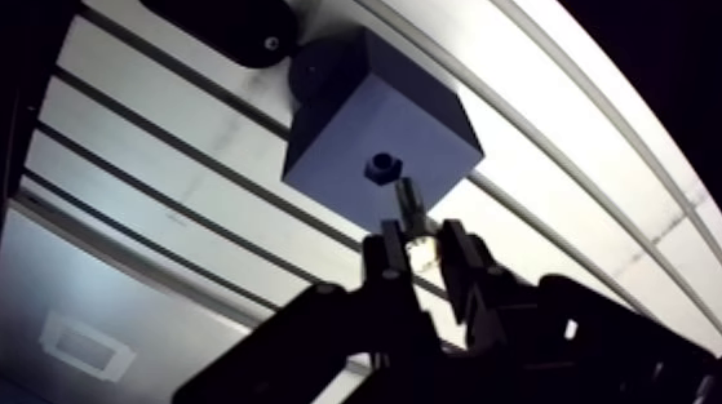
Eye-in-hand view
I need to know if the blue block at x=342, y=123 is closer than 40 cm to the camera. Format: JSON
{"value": true}

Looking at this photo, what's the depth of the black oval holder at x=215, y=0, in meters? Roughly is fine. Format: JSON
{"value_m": 0.25}

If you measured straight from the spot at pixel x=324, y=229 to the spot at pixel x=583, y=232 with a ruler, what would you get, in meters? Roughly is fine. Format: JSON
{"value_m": 0.21}

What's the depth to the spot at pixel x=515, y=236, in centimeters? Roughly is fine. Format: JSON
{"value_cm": 37}

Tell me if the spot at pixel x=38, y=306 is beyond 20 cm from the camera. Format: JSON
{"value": true}

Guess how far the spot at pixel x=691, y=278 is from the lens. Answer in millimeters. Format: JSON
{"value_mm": 417}

